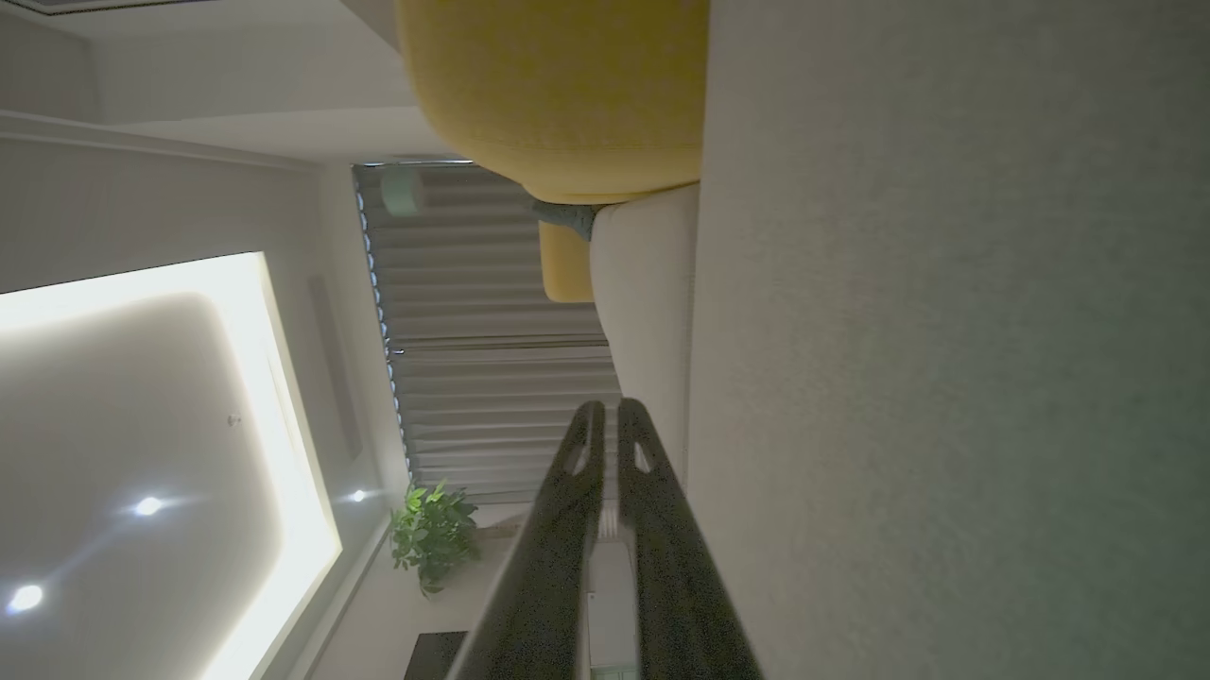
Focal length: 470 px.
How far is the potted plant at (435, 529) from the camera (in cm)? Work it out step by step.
True span: about 75.6 cm
Edge pixels: (395, 565), (468, 502)
Apparent span = sqrt((468 - 395)^2 + (565 - 502)^2) = 96 px
Distance from the camera = focal length * true span / apparent span = 470 * 75.6 / 96 = 370.1 cm
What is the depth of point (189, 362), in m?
2.294
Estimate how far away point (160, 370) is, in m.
2.122
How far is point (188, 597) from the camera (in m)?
2.241
